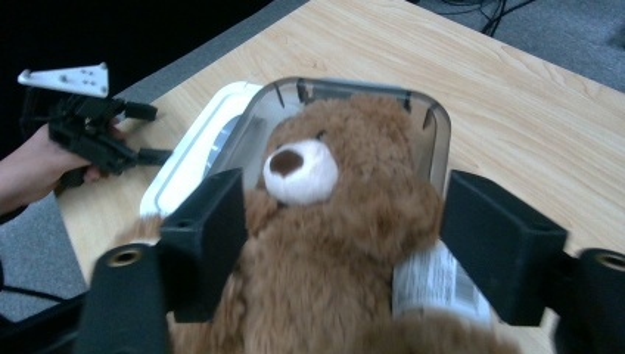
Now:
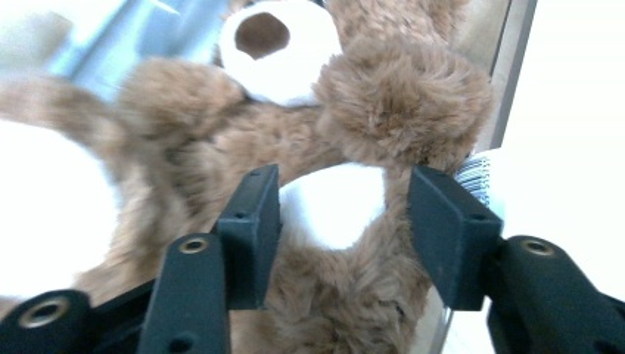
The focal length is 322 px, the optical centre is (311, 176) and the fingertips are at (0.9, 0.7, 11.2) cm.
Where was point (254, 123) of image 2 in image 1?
[283, 220]
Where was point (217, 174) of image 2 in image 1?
[260, 257]
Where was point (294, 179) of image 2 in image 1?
[309, 254]
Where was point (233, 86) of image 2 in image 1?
[270, 200]
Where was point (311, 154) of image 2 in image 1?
[322, 236]
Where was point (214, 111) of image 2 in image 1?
[260, 218]
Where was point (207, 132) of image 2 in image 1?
[255, 231]
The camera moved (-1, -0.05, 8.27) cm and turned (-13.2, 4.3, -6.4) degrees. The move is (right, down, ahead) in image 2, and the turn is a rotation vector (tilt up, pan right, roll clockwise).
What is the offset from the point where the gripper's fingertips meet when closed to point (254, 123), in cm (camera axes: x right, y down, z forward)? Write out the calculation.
Same point in image 1: (283, 220)
Lens distortion: small
Without the rotation = (283, 220) rotated by (13.2, -4.3, 6.4) degrees = (258, 141)
Shift in y = 141 − 123 = 18 px
Pixels from centre = 141 − 176 = -35 px
Depth = (focal length × move down − pixels from centre × move ahead) ÷ shift = (322 × (-0.05) − (-35) × 8.27) ÷ 18 = (-16.1 − (-289.45)) ÷ 18 = 273.35 ÷ 18 = 15.2 cm
Right of the camera = (x − centre x) × depth ÷ focal length = (254 − 311) × 15.2 ÷ 322 = -2.7 cm
Down from the camera = (y − centre y) × depth ÷ focal length = (123 − 176) × 15.2 ÷ 322 = -2.5 cm
From the fingertips = (right, down, depth) − fingertips = (-2.7, -2.5, 15.2) − (0.9, 0.7, 11.2) = (-3.6, -3.2, 4.0) cm
Would the fingertips close on that exact spot? no
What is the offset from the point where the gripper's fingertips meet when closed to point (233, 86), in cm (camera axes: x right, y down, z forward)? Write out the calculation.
Same point in image 1: (270, 200)
Lens distortion: small
Without the rotation = (270, 200) rotated by (13.2, -4.3, 6.4) degrees = (246, 119)
Shift in y = 119 − 86 = 33 px
Pixels from centre = 119 − 176 = -57 px
Depth = (focal length × move down − pixels from centre × move ahead) ÷ shift = (322 × (-0.05) − (-57) × 8.27) ÷ 33 = (-16.1 − (-471.39)) ÷ 33 = 455.29 ÷ 33 = 13.8 cm
Right of the camera = (x − centre x) × depth ÷ focal length = (233 − 311) × 13.8 ÷ 322 = -3.3 cm
Down from the camera = (y − centre y) × depth ÷ focal length = (86 − 176) × 13.8 ÷ 322 = -3.9 cm
From the fingertips = (right, down, depth) − fingertips = (-3.3, -3.9, 13.8) − (0.9, 0.7, 11.2) = (-4.2, -4.6, 2.6) cm
Would the fingertips close on that exact spot? no
